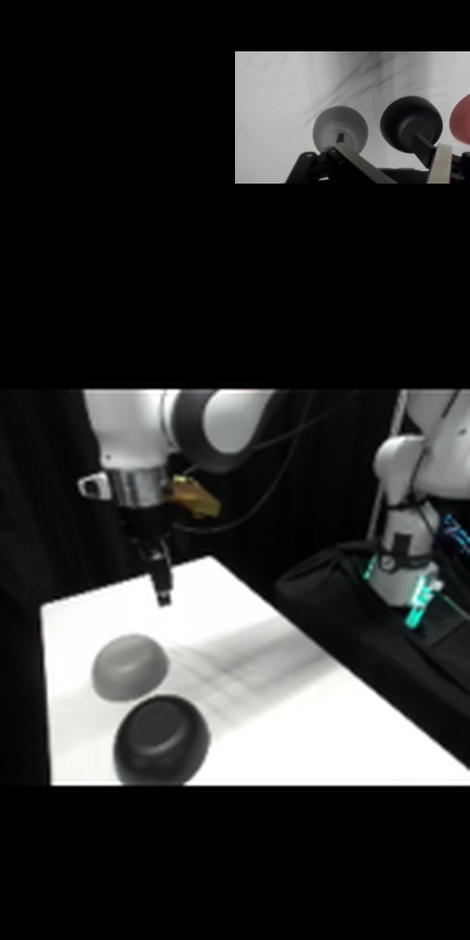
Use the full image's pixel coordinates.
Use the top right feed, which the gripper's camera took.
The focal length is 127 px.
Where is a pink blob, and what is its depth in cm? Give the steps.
Location: (461, 117)
Edge pixels: (459, 101), (459, 140)
Apparent size = 140 - 101 = 39 px
True size ≈ 12.1 cm
Distance = focal length × true size / apparent size = 127 × 12.1 / 39 = 39.4 cm
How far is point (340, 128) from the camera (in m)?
0.344
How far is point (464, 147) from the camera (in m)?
0.414
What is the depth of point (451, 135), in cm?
40.3
